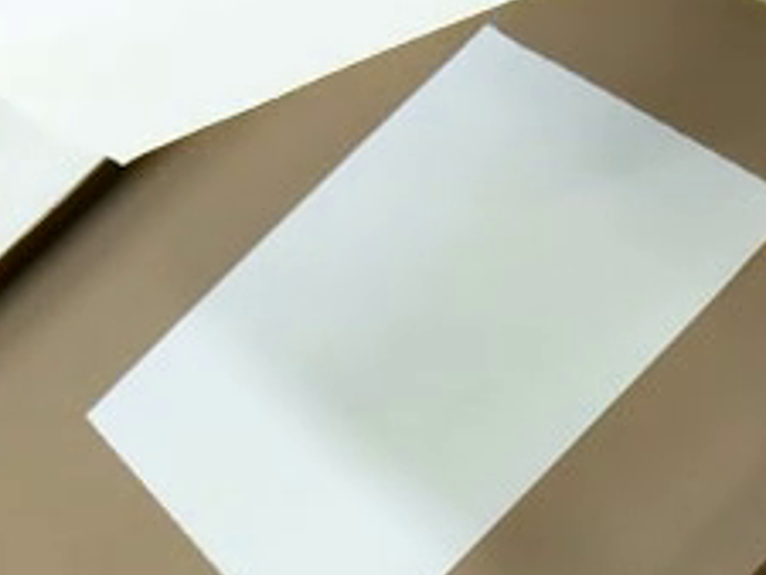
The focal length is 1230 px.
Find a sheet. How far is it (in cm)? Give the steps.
Location: (512, 246)
Edges: (205, 555), (643, 117)
Span in the image = √((643 - 205)² + (555 - 117)²) = 619 px
Physical span ≈ 29.3 cm
Distance from the camera = focal length × physical span / span in the image = 1230 × 29.3 / 619 = 58.2 cm
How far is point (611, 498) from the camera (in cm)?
49.1
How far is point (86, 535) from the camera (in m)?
0.578
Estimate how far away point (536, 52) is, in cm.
61.1
